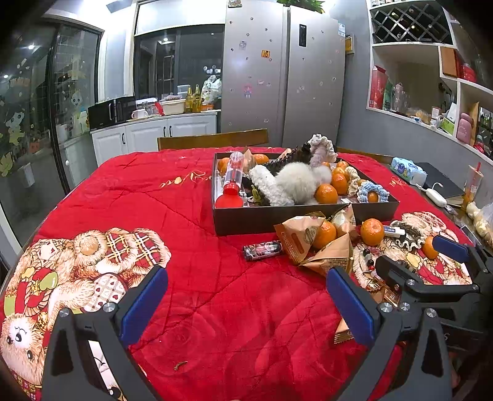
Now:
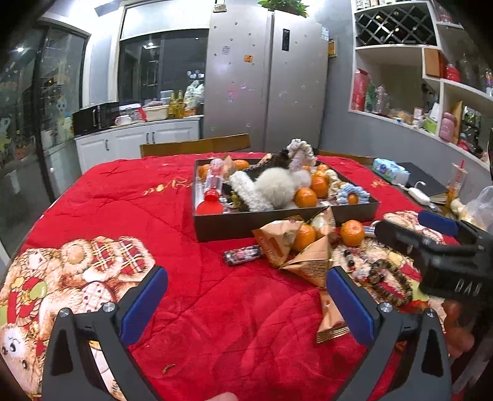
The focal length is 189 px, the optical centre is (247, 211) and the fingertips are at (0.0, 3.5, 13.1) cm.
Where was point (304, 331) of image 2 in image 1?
[321, 331]
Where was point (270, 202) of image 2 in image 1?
[291, 197]
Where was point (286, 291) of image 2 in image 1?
[305, 290]
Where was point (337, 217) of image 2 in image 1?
[357, 215]
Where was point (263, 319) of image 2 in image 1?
[281, 317]
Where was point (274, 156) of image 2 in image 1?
[295, 151]
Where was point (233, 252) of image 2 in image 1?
[253, 247]
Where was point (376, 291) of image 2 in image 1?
[394, 293]
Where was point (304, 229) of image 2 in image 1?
[326, 226]
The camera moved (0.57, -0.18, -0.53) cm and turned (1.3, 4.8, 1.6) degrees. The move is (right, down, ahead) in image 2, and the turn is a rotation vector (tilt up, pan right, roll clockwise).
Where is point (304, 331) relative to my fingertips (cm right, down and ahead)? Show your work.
Match in image 1: (321, 331)
Lens distortion: too large to triangulate
Depth ≈ 13.9 cm
Right of the camera ≈ 5.1 cm
Down from the camera ≈ 10.7 cm
Offset = (right, down, depth) - fingertips = (5.1, 10.7, 13.9) - (0.0, 3.5, 13.1) = (5.1, 7.2, 0.8) cm
Between the fingers? no
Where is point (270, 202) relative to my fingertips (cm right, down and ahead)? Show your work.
Match in image 1: (291, 197)
Lens distortion: small
With the camera's turn undone = (291, 197) rotated by (-1.3, -4.8, -1.6) degrees = (274, 201)
Shift in x = 274 - 270 = 4 px, too small to triangulate
Depth ≈ 25.0 cm
Right of the camera = (x - centre x) · depth / focal length = (270 - 247) · 25.0 / 189 = 3.0 cm
Down from the camera = (y - centre y) · depth / focal length = (202 - 211) · 25.0 / 189 = -1.2 cm
Offset = (right, down, depth) - fingertips = (3.0, -1.2, 25.0) - (0.0, 3.5, 13.1) = (3.0, -4.7, 11.9) cm
Between the fingers? no
